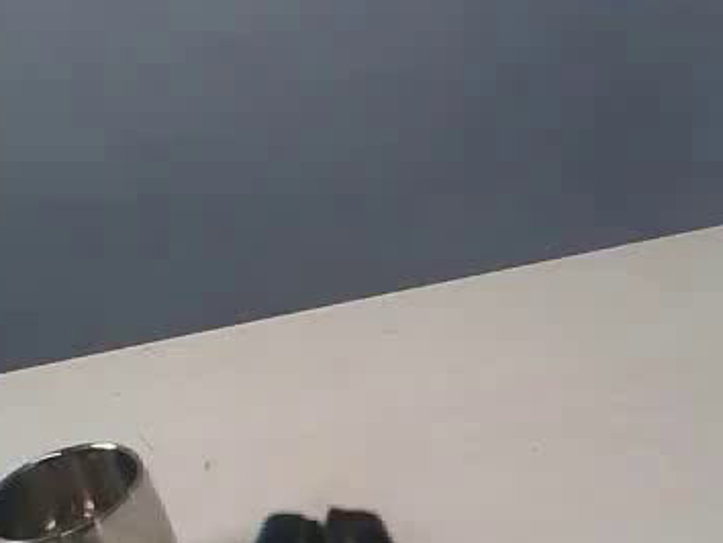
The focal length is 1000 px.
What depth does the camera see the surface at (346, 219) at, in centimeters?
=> 93.6 cm.
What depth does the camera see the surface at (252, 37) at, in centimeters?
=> 85.9 cm.
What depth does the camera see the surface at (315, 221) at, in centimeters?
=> 93.3 cm.
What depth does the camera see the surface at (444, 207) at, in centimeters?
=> 94.3 cm.
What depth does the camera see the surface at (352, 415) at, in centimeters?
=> 56.1 cm.
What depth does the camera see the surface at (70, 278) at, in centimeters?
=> 92.9 cm.
